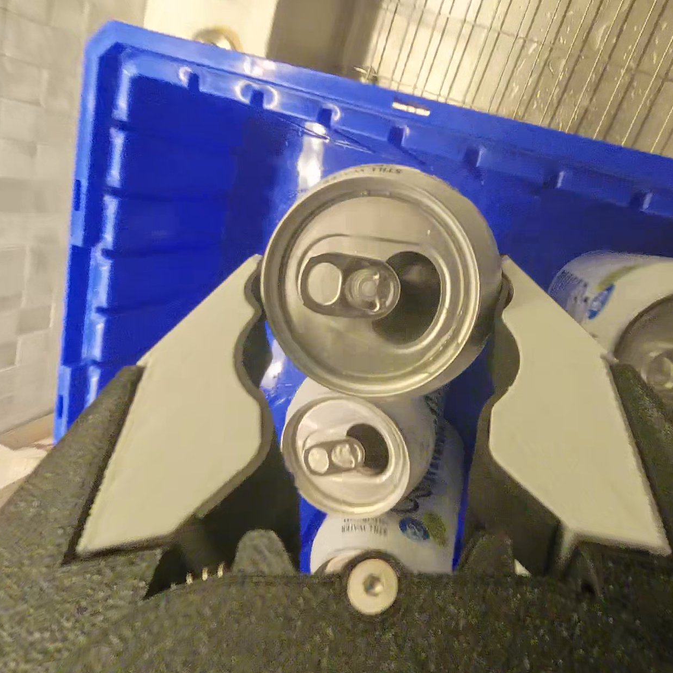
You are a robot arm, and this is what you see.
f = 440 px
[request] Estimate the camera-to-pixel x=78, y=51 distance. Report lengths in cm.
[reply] about 35.7 cm
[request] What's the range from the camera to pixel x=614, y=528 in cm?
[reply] about 6.0 cm
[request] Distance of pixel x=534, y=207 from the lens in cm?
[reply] about 23.8 cm
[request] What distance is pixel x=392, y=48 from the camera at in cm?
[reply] about 47.5 cm
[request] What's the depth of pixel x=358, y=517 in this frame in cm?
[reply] about 18.2 cm
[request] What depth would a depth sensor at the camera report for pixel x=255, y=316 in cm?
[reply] about 10.7 cm
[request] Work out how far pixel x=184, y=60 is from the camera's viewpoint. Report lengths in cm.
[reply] about 18.6 cm
